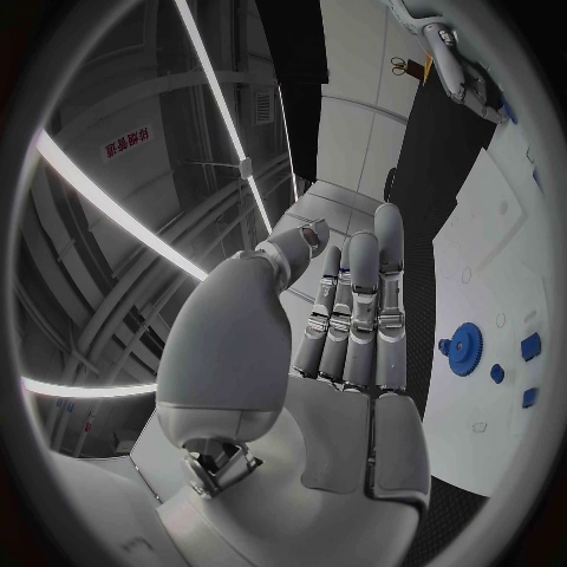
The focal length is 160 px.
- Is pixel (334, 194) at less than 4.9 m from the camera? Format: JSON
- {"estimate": true}
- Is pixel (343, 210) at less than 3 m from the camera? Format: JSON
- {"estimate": true}
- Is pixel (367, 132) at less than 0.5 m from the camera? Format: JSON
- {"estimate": false}
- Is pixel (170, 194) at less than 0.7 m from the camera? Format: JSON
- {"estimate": false}
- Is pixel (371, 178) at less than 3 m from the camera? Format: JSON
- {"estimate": true}
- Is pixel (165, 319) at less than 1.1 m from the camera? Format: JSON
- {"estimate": false}
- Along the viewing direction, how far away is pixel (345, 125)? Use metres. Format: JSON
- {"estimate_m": 1.25}
